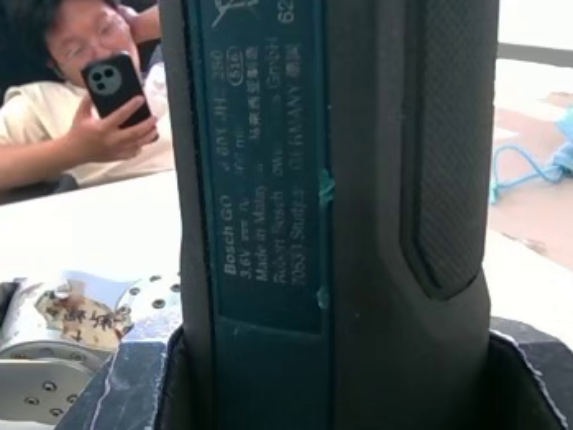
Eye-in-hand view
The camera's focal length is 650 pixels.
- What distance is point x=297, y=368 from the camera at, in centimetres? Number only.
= 6.7
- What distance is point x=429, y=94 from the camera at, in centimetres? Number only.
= 6.1
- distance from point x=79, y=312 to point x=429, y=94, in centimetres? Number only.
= 22.1
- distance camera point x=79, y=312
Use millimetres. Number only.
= 255
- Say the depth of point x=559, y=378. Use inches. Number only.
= 2.7
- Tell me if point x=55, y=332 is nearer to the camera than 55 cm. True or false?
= true
